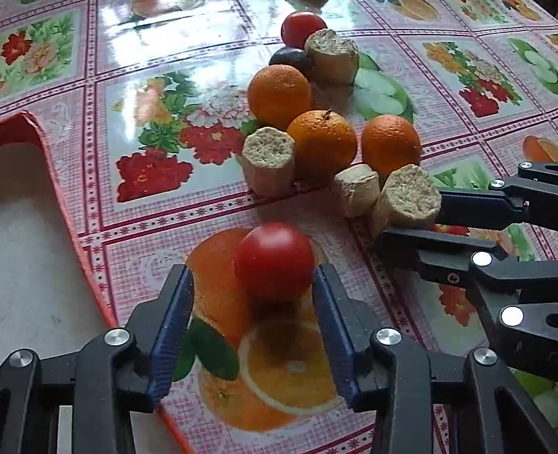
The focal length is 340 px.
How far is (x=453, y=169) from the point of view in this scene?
0.187m

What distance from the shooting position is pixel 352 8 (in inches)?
10.05

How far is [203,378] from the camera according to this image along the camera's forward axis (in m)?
0.125

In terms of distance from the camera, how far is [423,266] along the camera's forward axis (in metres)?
0.120

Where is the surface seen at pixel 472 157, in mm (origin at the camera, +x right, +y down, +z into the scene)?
(129, -42, 194)

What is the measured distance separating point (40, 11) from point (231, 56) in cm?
20.4

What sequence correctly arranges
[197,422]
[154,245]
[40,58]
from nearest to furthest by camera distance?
[197,422] → [154,245] → [40,58]

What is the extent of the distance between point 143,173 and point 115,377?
120 mm

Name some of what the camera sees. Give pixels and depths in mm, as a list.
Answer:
- red tomato (275,261): 124 mm
- dark plum (292,60): 182 mm

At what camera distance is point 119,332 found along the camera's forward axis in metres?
0.078

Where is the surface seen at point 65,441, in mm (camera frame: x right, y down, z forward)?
(-86, 95, 100)

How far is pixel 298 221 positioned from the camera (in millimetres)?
161

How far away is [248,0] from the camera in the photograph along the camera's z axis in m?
0.241

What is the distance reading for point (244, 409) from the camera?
121 mm

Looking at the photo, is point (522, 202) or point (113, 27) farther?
point (113, 27)

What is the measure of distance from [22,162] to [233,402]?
0.166 m

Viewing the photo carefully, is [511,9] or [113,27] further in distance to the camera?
[511,9]

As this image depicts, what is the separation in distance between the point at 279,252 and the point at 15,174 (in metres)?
0.152
